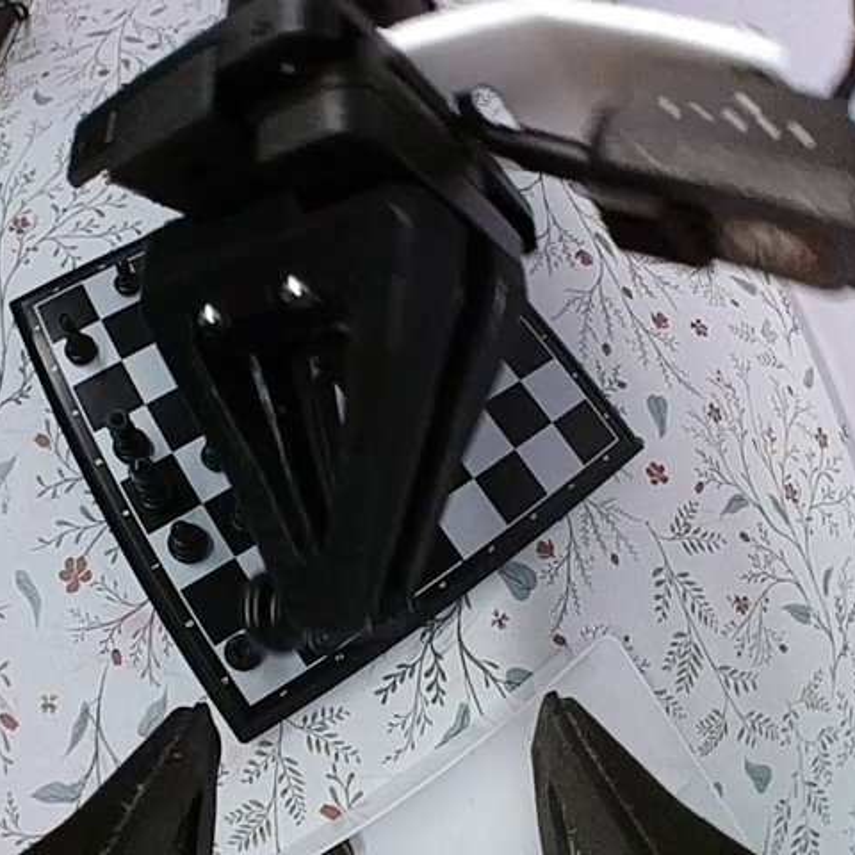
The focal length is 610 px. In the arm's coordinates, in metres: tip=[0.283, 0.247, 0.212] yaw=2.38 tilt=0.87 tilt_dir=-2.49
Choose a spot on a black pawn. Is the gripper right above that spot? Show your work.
Black pawn: pixel (81, 348)
Going straight down, the gripper lands at: (301, 699)
Error right in the image ≈ -0.126 m
Error up in the image ≈ 0.176 m
Image right, in the arm's axes = (cos(yaw), sin(yaw)) = (cos(2.38), sin(2.38)) = (-0.724, 0.690)
Image up, in the arm's axes = (-sin(yaw), cos(yaw)) = (-0.690, -0.724)
Move = error right · image right + error up · image up = -0.126 · (-0.724, 0.690) + 0.176 · (-0.690, -0.724) = (-0.030, -0.214) m
Goal = tip + move = (0.283, 0.247) + (-0.030, -0.214) = (0.253, 0.033) m
Length of the move = √((-0.030)² + (-0.214)²) = 0.216 m
Lined up (within 0.02 m)? 0.216 ≥ 0.02, so no
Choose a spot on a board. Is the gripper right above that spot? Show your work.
Board: pixel (547, 444)
Going straight down, the gripper lands at: (301, 699)
Error right in the image ≈ 0.137 m
Error up in the image ≈ 0.135 m
Image right, in the arm's axes = (cos(yaw), sin(yaw)) = (cos(2.38), sin(2.38)) = (-0.724, 0.690)
Image up, in the arm's axes = (-sin(yaw), cos(yaw)) = (-0.690, -0.724)
Move = error right · image right + error up · image up = 0.137 · (-0.724, 0.690) + 0.135 · (-0.690, -0.724) = (-0.192, -0.003) m
Goal = tip + move = (0.283, 0.247) + (-0.192, -0.003) = (0.091, 0.244) m
Length of the move = √((-0.192)² + (-0.003)²) = 0.192 m
Lined up (within 0.02 m)? 0.192 ≥ 0.02, so no
